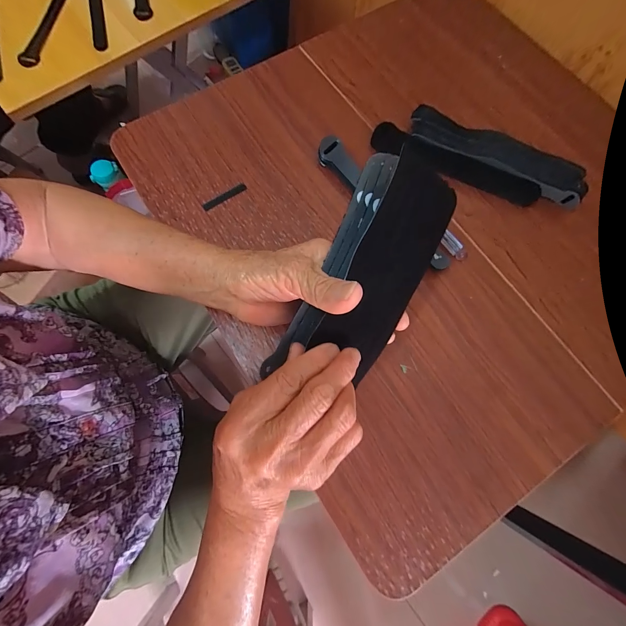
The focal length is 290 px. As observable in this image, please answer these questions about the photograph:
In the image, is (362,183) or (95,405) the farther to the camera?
(95,405)

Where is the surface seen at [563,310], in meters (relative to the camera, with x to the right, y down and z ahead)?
(0.269, -0.003, 0.315)

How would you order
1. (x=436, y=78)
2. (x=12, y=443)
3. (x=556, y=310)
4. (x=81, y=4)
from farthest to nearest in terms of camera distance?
(x=81, y=4) → (x=436, y=78) → (x=556, y=310) → (x=12, y=443)

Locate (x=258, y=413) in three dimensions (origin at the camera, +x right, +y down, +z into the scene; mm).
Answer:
(-32, 58, 169)

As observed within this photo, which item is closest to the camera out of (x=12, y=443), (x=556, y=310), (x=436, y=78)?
(x=12, y=443)

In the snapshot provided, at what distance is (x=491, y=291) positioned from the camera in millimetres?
316

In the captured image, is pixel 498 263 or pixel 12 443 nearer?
pixel 12 443

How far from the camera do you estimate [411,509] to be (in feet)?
0.858

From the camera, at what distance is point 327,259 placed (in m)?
0.211

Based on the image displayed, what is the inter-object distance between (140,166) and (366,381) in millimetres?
366

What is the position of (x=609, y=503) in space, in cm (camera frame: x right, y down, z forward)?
(78.5, 50.3, 77.6)

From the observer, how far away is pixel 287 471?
163 millimetres

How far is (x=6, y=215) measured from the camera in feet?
0.708

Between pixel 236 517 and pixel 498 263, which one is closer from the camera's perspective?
pixel 236 517

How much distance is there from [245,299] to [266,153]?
237 mm

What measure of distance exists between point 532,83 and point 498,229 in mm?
246

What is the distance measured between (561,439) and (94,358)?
1.448 feet

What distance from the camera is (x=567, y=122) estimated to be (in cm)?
38.4

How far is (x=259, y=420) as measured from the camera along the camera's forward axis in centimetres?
16.8

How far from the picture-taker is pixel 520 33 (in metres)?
0.432

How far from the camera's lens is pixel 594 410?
28.3 cm

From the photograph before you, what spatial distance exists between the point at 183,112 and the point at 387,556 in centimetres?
53.3

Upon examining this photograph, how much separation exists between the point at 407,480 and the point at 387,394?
7.7 cm
